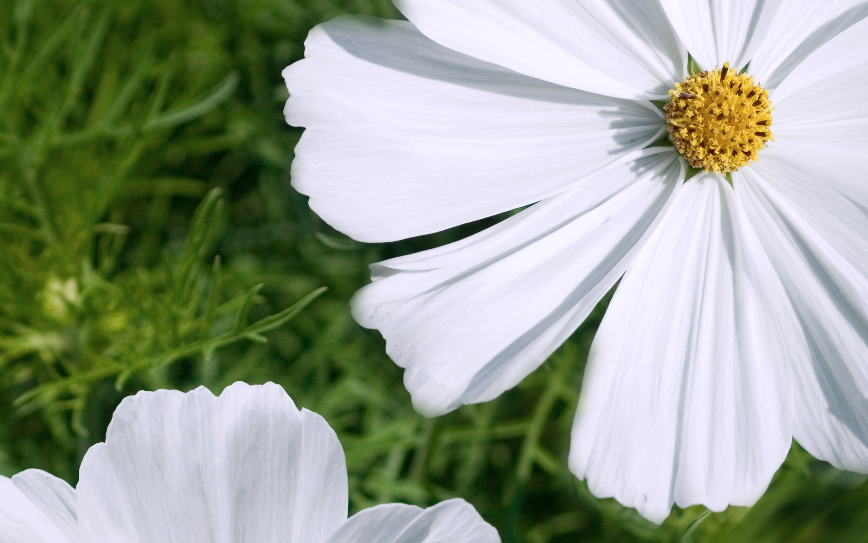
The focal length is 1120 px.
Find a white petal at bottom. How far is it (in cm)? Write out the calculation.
Position in the image: (687, 368)
Edges: (661, 520), (718, 175)
Size in pixels = sqrt((718 - 661)^2 + (520 - 175)^2) = 350 px
Actual size: about 3.3 cm
Distance from the camera = focal length * actual size / size in pixels = 1120 * 3.3 / 350 = 10.6 cm
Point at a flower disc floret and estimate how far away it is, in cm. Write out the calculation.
Position in the image: (718, 119)
Edges: (666, 104), (773, 138)
Size in pixels = sqrt((773 - 666)^2 + (138 - 104)^2) = 112 px
Actual size: about 1.1 cm
Distance from the camera = focal length * actual size / size in pixels = 1120 * 1.1 / 112 = 11.0 cm
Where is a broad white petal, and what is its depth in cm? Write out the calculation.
Position in the image: (437, 133)
Edges: (287, 117), (646, 143)
Size in pixels = sqrt((646 - 287)^2 + (143 - 117)^2) = 360 px
Actual size: about 3.5 cm
Distance from the camera = focal length * actual size / size in pixels = 1120 * 3.5 / 360 = 10.9 cm
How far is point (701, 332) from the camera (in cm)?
10.9
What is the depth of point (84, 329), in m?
0.14
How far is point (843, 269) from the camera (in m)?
0.11
